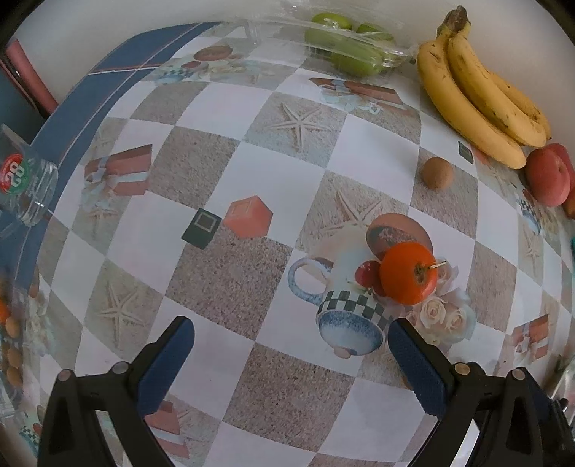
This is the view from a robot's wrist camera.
- deeper object, the point at (188,105) vs the point at (211,346): the point at (188,105)
- the point at (239,291) observed depth: 0.136 m
- the point at (185,104) farther than the point at (281,331) by: 0.051 m
